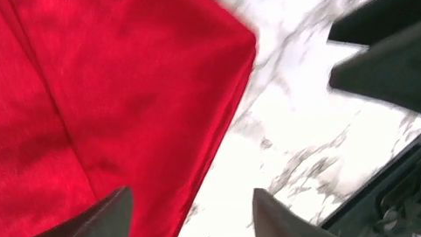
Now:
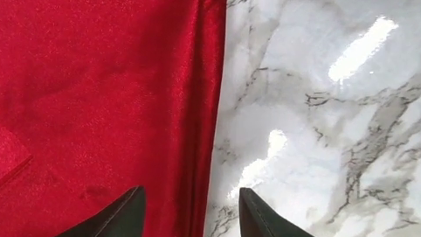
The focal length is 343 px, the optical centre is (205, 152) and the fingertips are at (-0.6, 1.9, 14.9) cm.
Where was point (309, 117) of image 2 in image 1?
[259, 153]
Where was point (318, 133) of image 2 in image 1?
[261, 164]
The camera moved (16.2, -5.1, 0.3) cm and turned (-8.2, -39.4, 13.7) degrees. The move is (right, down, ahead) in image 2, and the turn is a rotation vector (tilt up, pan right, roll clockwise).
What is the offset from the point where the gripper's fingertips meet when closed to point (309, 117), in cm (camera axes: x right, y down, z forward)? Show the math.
In image 1: (259, 153)
Lens distortion: small
With the camera's turn undone = (259, 153) rotated by (8.2, 39.4, -13.7) degrees = (582, 32)
Parallax in x = 582 − 309 = 273 px
Pixels from centre = 582 − 205 = 377 px
Depth = (focal length × move right − pixels from centre × move ahead) ÷ parallax = (343 × 16.2 − 377 × 0.3) ÷ 273 = (5556.6 − 113.1) ÷ 273 = 5443.5 ÷ 273 = 19.9 cm
Right of the camera = (x − centre x) × depth ÷ focal length = (309 − 205) × 19.9 ÷ 343 = 6.0 cm
Down from the camera = (y − centre y) × depth ÷ focal length = (117 − 152) × 19.9 ÷ 343 = -2.0 cm
Offset = (right, down, depth) − fingertips = (6.0, -2.0, 19.9) − (-0.6, 1.9, 14.9) = (6.6, -3.9, 5.0) cm
If I closed now, would that point be between the fingertips? no
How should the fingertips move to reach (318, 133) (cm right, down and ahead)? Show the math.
In image 1: (261, 164)
Lens distortion: small
With the camera's turn undone = (261, 164) rotated by (8.2, 39.4, -13.7) degrees = (589, 47)
Parallax in x = 589 − 318 = 271 px
Pixels from centre = 589 − 205 = 384 px
Depth = (focal length × move right − pixels from centre × move ahead) ÷ parallax = (343 × 16.2 − 384 × 0.3) ÷ 271 = (5556.6 − 115.2) ÷ 271 = 5441.4 ÷ 271 = 20.1 cm
Right of the camera = (x − centre x) × depth ÷ focal length = (318 − 205) × 20.1 ÷ 343 = 6.6 cm
Down from the camera = (y − centre y) × depth ÷ focal length = (133 − 152) × 20.1 ÷ 343 = -1.1 cm
Offset = (right, down, depth) − fingertips = (6.6, -1.1, 20.1) − (-0.6, 1.9, 14.9) = (7.2, -3.0, 5.2) cm
If I closed now, would that point be between the fingertips? no
